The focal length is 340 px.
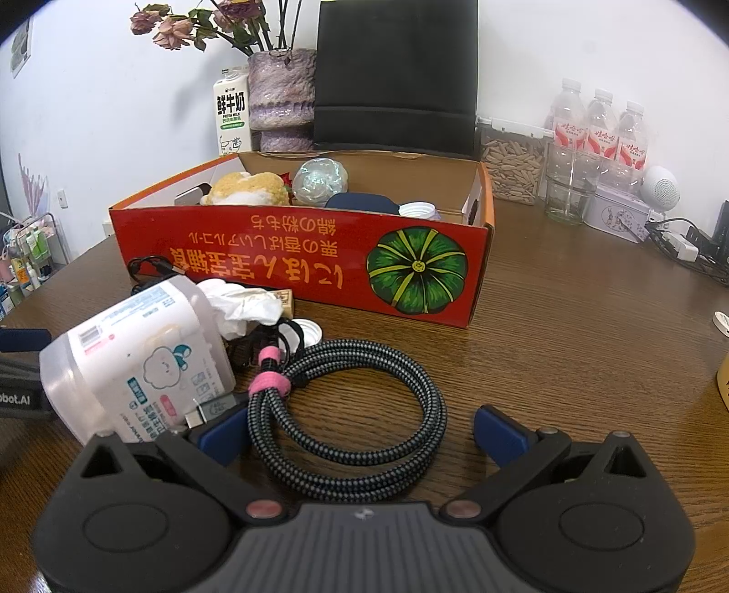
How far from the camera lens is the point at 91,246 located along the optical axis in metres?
1.079

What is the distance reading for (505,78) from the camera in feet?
1.396

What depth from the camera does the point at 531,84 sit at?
0.414m

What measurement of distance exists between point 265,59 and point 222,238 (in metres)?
0.429

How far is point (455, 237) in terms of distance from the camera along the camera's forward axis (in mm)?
177

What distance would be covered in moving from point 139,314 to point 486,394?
17.4 centimetres

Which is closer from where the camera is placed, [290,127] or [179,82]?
[290,127]

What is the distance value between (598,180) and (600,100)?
6.31 inches

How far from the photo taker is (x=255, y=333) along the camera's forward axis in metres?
0.176

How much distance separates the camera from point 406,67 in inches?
15.14

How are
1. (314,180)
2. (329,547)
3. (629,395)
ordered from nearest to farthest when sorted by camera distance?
(329,547)
(629,395)
(314,180)

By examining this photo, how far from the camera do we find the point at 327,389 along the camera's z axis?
0.556 ft

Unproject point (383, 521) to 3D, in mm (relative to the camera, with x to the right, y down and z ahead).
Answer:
(3, 34, 53)

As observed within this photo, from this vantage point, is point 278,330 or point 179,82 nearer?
point 278,330

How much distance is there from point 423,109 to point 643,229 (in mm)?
381

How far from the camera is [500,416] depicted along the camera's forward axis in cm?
11.6

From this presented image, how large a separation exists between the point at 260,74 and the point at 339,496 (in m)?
0.606

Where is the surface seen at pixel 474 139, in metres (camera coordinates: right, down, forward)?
(0.158, -0.277, 0.420)

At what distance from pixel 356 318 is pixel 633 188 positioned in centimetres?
54.6

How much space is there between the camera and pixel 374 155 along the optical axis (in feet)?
1.208

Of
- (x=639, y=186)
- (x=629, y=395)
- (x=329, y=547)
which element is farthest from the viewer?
(x=639, y=186)

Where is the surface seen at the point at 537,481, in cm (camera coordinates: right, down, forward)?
(4.1, 3.6, 6.7)

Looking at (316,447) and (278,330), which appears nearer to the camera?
(316,447)
